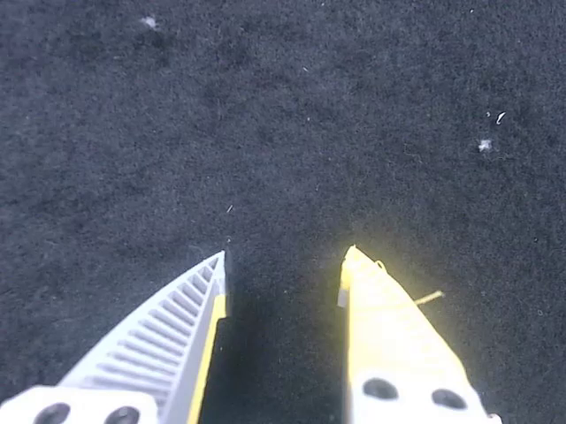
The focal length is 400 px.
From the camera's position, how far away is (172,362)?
8.7cm

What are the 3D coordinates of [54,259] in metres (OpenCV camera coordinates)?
(-0.070, 0.017, 0.130)

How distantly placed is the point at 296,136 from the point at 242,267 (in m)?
0.055

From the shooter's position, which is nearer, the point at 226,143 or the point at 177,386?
the point at 177,386

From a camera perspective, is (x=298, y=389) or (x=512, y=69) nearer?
(x=298, y=389)

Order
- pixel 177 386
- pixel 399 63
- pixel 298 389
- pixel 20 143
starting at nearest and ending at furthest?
pixel 177 386 → pixel 20 143 → pixel 298 389 → pixel 399 63

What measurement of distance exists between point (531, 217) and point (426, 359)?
0.482ft

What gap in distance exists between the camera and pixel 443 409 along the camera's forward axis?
7.3 cm

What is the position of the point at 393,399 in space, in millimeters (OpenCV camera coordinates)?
(23, 36, 76)

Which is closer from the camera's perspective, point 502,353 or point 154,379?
point 154,379

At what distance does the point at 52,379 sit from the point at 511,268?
19.5 centimetres

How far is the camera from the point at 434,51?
0.182 m

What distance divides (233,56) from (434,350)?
11.9 centimetres

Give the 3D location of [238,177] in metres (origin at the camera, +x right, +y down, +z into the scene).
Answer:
(-0.013, -0.011, 0.149)

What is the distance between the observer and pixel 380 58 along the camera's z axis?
0.173 meters

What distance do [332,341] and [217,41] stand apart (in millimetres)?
123

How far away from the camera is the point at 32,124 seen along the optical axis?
0.130 m

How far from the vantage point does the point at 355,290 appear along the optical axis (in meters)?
0.110

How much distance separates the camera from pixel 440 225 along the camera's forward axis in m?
0.179

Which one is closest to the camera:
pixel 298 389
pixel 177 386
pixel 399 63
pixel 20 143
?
pixel 177 386

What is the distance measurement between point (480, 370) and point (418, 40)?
0.151m

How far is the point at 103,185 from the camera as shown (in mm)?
135

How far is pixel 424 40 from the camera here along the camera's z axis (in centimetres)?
18.1
